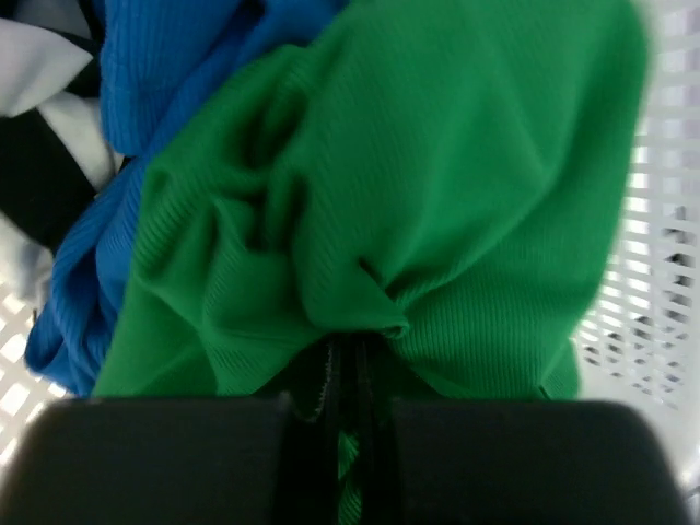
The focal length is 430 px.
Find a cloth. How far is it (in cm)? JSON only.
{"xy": [409, 177], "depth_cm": 10.6}
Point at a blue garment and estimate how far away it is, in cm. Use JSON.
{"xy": [171, 51], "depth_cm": 10.9}
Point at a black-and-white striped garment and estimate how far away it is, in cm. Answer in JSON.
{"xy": [57, 159], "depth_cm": 14.4}
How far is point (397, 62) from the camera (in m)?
0.101
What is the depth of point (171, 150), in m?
0.111
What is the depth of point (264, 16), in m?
0.113
